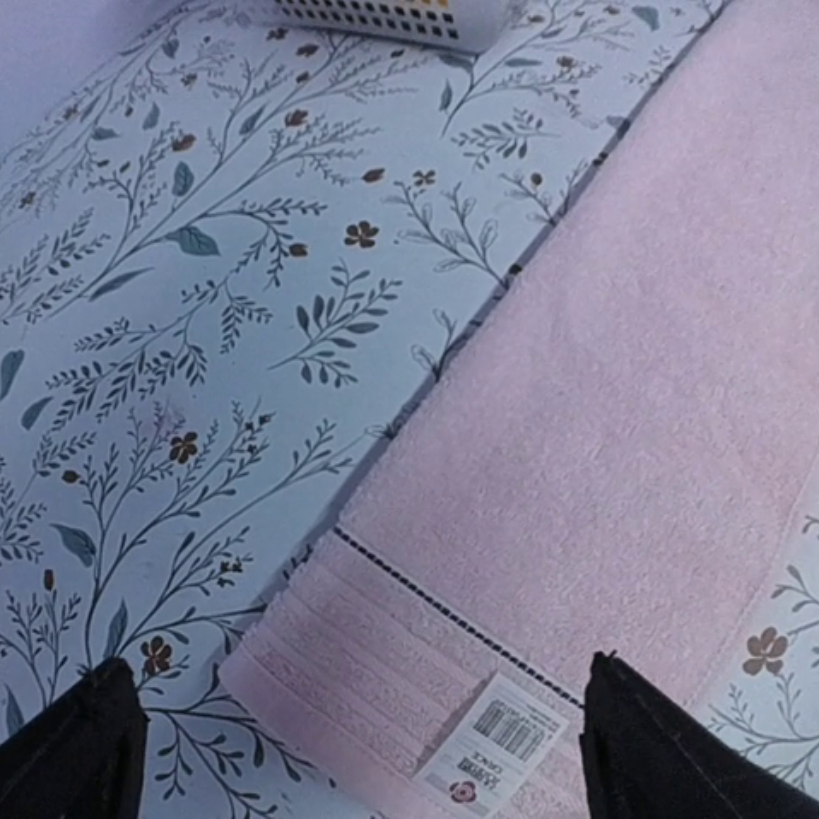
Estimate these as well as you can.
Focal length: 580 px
Where would the pink towel at pixel [589, 493] land, bottom or top, once the image is given a quarter-turn clockwise?
=> Bottom.
To set a sponge in the opposite half of the image from the part of the pink towel at pixel [589, 493], should the robot put it in the right or left half?
=> Left.
